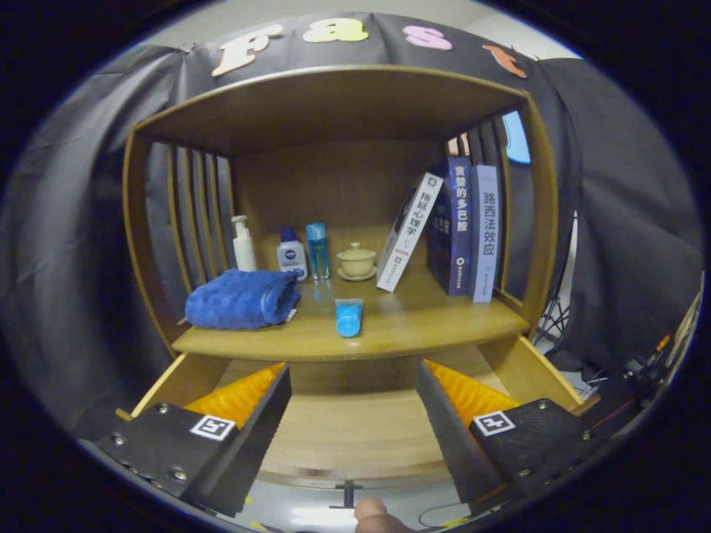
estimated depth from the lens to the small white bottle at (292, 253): 52 cm
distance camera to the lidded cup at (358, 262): 49 cm
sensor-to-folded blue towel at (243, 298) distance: 32 cm
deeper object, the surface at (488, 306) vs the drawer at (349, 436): The surface at (488, 306)
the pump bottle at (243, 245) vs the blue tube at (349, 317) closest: The blue tube
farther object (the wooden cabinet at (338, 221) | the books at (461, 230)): The wooden cabinet
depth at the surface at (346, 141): 51 cm
